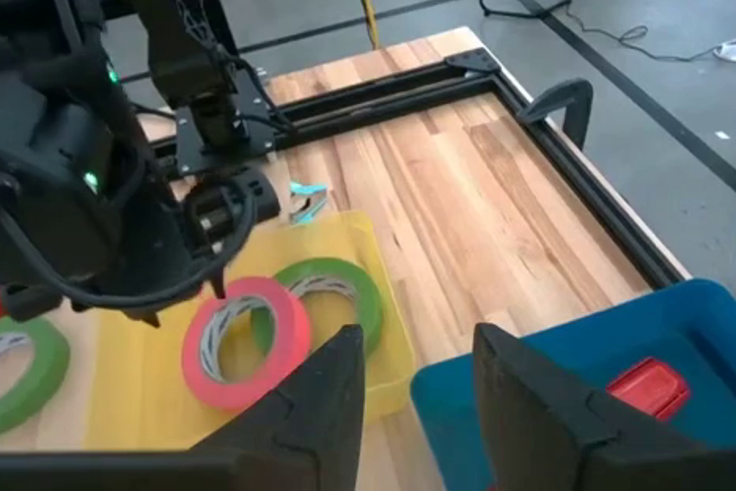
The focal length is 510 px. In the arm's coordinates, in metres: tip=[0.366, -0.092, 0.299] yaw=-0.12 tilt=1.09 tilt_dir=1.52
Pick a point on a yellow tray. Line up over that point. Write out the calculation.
Yellow tray: at (147, 413)
Spot straight below the gripper: below the picture
Gap right in the picture ≈ -0.256 m
Gap up in the picture ≈ 0.137 m
Picture right, in the arm's axes = (cos(yaw), sin(yaw)) = (cos(-0.12), sin(-0.12)) = (0.993, -0.120)
Picture up, in the arm's axes = (-sin(yaw), cos(yaw)) = (0.120, 0.993)
Move = gap right · picture right + gap up · picture up = -0.256 · (0.993, -0.120) + 0.137 · (0.120, 0.993) = (-0.238, 0.167) m
Target = tip + move = (0.366, -0.092) + (-0.238, 0.167) = (0.128, 0.075) m
Distance to move = √((-0.238)² + 0.167²) = 0.291 m
Lined up already (within 0.02 m)? 0.291 ≥ 0.02, so no
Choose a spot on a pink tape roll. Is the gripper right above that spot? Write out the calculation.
Pink tape roll: at (258, 291)
Spot straight below the gripper: below the picture
Gap right in the picture ≈ -0.149 m
Gap up in the picture ≈ 0.221 m
Picture right, in the arm's axes = (cos(yaw), sin(yaw)) = (cos(-0.12), sin(-0.12)) = (0.993, -0.120)
Picture up, in the arm's axes = (-sin(yaw), cos(yaw)) = (0.120, 0.993)
Move = gap right · picture right + gap up · picture up = -0.149 · (0.993, -0.120) + 0.221 · (0.120, 0.993) = (-0.121, 0.237) m
Target = tip + move = (0.366, -0.092) + (-0.121, 0.237) = (0.245, 0.145) m
Distance to move = √((-0.121)² + 0.237²) = 0.266 m
Lined up (within 0.02 m)? 0.266 ≥ 0.02, so no
